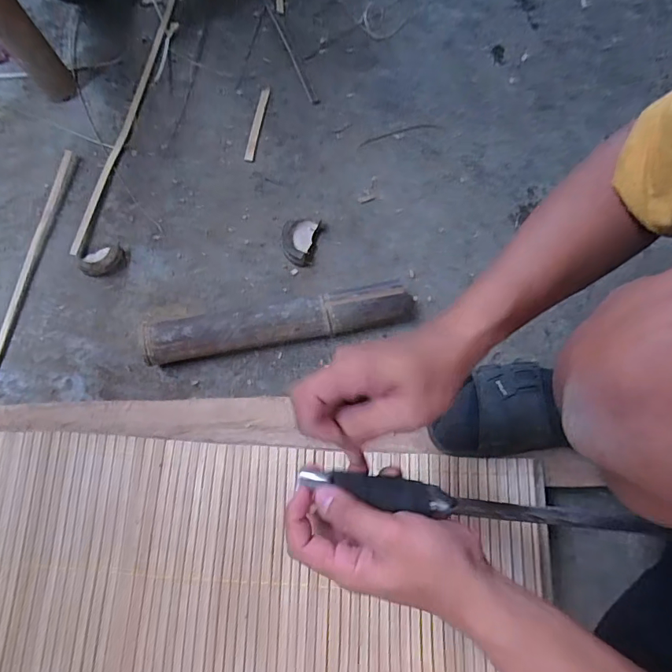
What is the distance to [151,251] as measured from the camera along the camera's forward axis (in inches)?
29.14

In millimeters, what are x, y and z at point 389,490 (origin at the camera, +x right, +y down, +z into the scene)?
(39, 118, 348)

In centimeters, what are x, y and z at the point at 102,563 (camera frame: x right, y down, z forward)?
(-29.0, 28.3, 53.9)

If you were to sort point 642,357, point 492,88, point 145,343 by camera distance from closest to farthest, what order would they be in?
point 642,357, point 145,343, point 492,88

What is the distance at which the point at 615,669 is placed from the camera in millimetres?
281

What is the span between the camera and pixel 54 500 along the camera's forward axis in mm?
558

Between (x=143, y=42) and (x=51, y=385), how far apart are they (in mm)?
641

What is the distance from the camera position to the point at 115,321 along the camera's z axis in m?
0.702

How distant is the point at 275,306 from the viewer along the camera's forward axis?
66.0 cm

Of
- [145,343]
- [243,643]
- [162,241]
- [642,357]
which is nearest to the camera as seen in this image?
[642,357]

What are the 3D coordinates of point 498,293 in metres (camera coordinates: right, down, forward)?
(0.116, -0.029, 0.352)

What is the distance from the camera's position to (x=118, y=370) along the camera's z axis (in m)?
0.675

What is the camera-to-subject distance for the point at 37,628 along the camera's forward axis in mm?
512

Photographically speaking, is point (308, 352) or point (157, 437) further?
point (308, 352)

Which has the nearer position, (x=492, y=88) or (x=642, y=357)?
(x=642, y=357)

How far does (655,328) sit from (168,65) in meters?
0.900

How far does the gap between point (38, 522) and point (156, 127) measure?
0.642 metres

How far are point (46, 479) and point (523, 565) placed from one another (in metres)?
0.600

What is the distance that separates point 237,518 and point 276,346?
0.249 m

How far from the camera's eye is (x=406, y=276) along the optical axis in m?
0.747

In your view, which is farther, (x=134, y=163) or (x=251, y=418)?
(x=134, y=163)

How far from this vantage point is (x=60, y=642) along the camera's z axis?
1.677 ft

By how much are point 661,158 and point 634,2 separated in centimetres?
86.1
